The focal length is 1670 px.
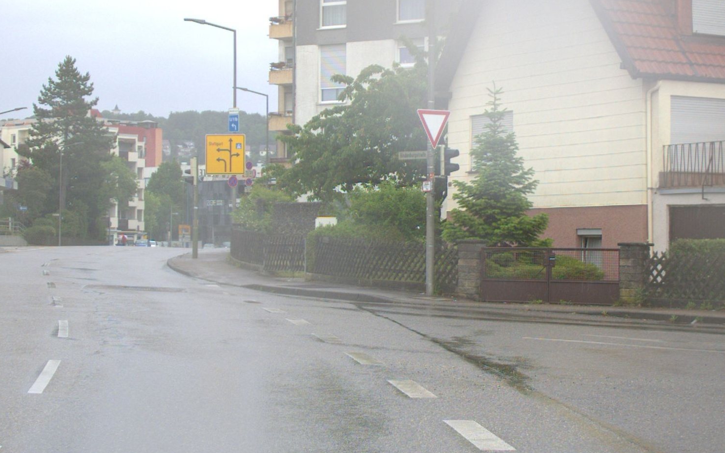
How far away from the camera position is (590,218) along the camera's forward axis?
3467 cm

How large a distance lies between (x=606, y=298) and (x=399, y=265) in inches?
208

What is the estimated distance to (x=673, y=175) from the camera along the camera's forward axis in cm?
3266

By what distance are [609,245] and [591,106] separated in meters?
2.88

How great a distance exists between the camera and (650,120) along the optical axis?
3298 cm

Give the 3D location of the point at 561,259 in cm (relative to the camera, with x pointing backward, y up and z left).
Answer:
(-3010, -60, -357)

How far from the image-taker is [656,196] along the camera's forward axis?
32.8 metres

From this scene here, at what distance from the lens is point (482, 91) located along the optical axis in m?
38.4

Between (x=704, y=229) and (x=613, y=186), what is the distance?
267cm

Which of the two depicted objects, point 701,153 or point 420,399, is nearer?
point 420,399

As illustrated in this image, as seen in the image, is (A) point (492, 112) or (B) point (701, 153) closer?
(B) point (701, 153)

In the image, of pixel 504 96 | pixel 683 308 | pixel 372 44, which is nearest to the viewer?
pixel 683 308

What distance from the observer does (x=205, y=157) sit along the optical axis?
50.6 m

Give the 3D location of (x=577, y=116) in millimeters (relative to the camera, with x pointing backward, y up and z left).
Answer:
(-35085, 2272, -4490)

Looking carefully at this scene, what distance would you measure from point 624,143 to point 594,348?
1459 centimetres

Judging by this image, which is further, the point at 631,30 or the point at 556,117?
the point at 556,117

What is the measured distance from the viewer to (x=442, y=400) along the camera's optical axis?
14.0 m

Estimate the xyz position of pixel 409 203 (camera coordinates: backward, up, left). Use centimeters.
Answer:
(-3636, 50, -102)

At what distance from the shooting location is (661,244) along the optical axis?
94.6 feet

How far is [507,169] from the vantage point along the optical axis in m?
32.1

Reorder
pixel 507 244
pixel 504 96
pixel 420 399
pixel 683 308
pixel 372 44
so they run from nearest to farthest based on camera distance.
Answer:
pixel 420 399, pixel 683 308, pixel 507 244, pixel 504 96, pixel 372 44

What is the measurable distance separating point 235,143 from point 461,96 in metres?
24.6

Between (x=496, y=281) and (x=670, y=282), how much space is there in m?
3.61
